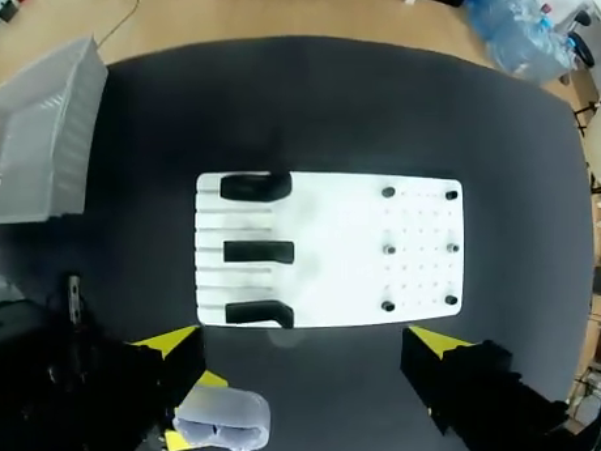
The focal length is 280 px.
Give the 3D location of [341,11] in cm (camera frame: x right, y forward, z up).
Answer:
(19.9, 112.0, 113.2)

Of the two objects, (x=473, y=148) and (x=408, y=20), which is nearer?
(x=473, y=148)

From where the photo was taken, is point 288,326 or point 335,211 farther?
point 335,211

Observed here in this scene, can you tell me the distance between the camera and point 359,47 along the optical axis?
0.983ft

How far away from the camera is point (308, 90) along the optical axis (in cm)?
29.2

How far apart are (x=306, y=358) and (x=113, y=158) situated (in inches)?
12.96

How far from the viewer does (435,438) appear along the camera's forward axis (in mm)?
272

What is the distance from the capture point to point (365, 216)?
0.279 metres

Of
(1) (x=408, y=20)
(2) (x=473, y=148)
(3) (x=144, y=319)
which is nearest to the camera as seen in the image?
(3) (x=144, y=319)

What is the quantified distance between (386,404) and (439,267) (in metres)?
0.180

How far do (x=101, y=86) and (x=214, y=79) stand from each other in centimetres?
17.8

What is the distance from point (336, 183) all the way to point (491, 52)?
166.3cm

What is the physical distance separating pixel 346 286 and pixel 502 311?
0.753 ft

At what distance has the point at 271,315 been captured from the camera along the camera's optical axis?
249mm

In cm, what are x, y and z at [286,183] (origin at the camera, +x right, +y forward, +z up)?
(-1.2, 24.0, 3.7)

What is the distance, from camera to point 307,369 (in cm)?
27.4

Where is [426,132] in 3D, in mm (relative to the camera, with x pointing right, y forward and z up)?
(149, 294, 113)

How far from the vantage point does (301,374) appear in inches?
10.74

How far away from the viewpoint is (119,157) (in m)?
0.279

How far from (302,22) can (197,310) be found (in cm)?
138.6

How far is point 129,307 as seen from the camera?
267mm

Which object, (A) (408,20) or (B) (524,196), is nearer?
(B) (524,196)

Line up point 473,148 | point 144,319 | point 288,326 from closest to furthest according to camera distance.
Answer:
point 288,326 → point 144,319 → point 473,148
